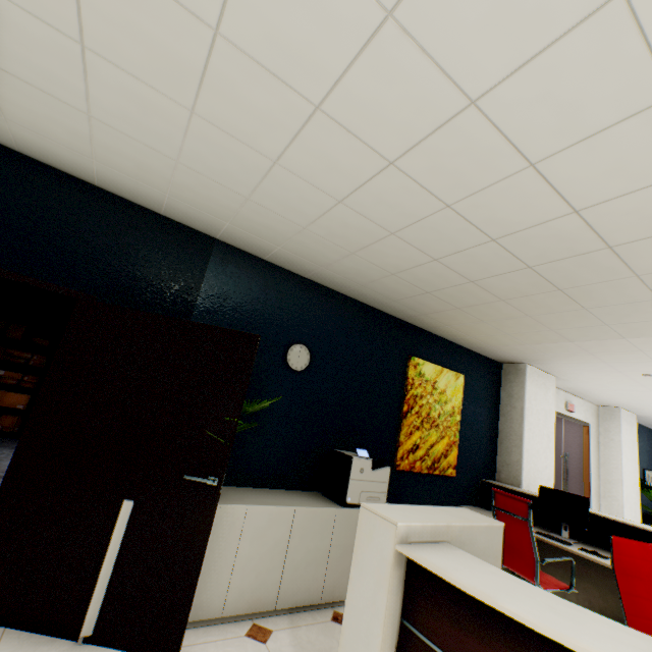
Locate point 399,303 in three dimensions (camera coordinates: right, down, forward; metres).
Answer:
(0.87, -0.27, 3.84)

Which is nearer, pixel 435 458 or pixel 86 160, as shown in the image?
pixel 86 160

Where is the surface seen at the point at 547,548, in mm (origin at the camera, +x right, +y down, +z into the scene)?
(2883, 2897, 4242)

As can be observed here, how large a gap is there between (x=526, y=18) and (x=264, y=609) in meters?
3.74

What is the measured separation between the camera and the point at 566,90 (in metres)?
1.29

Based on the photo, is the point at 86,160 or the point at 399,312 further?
the point at 399,312

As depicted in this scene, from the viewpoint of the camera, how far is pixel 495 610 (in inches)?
44.8

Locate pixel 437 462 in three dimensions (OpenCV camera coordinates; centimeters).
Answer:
(152, 185, 443)

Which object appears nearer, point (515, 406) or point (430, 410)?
point (430, 410)

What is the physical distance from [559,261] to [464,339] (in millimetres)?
2425

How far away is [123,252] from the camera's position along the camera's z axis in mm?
2740

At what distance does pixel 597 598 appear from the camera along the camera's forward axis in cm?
373

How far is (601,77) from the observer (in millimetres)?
1230

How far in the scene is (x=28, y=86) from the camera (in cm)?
181

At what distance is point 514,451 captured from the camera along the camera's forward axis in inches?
198

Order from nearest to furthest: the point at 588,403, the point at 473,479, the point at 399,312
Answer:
the point at 399,312 → the point at 473,479 → the point at 588,403

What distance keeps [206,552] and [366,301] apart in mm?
2886

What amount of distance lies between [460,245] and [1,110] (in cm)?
317

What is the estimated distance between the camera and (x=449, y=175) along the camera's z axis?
1.83m

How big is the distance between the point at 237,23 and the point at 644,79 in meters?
1.56

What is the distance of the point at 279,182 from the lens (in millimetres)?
2184

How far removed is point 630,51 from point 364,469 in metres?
3.23

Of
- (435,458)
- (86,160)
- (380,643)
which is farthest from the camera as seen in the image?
(435,458)
